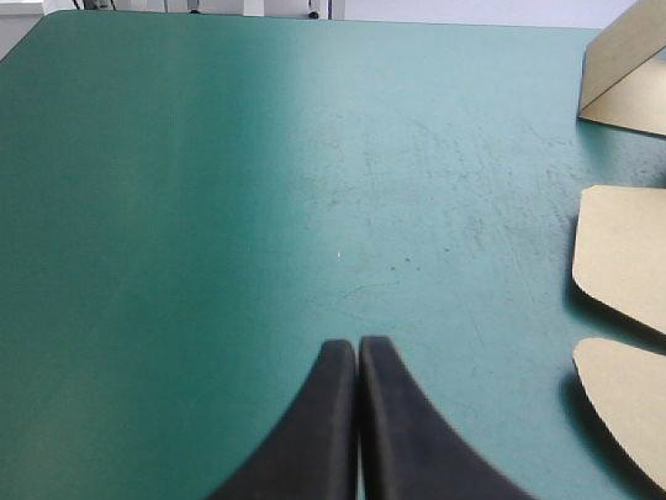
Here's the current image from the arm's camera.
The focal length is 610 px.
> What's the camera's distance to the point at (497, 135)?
21.3 inches
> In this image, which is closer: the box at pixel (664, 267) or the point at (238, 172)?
the box at pixel (664, 267)
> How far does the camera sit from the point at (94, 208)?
17.6 inches
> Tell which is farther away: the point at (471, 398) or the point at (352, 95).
the point at (352, 95)
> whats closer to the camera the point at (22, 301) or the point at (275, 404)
the point at (275, 404)
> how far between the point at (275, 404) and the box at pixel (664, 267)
11.0 inches
